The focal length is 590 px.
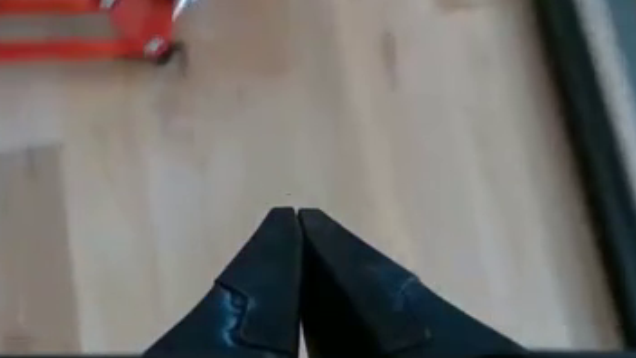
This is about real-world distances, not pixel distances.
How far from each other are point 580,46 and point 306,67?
151mm

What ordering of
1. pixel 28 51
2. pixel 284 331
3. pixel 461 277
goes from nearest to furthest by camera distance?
pixel 284 331, pixel 28 51, pixel 461 277

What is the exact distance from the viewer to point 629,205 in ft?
1.084

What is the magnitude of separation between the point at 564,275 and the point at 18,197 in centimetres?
28.8

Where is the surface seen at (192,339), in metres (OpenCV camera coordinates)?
(-0.013, 0.017, 0.062)

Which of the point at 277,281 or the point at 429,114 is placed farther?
the point at 429,114

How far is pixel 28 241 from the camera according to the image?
0.939 ft

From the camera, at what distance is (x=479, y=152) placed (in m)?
0.332

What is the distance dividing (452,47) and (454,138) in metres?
0.052

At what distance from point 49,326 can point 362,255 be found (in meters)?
0.250

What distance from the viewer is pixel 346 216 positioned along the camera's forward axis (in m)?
0.315

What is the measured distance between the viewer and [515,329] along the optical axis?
1.058 ft

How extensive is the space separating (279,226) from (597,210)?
0.284 meters

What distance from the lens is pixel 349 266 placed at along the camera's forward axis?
82 millimetres

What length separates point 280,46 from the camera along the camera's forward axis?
32.1 cm

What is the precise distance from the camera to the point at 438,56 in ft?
1.100

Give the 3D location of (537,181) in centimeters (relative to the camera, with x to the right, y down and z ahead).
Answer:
(11.7, 0.1, 33.5)

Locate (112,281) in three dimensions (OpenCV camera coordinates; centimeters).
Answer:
(-10.4, 5.2, 29.1)

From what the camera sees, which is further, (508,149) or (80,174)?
(508,149)

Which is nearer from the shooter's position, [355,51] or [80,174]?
[80,174]

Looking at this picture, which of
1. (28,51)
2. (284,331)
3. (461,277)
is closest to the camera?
(284,331)

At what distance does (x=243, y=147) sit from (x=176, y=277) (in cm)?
7.6

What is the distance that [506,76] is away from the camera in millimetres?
340
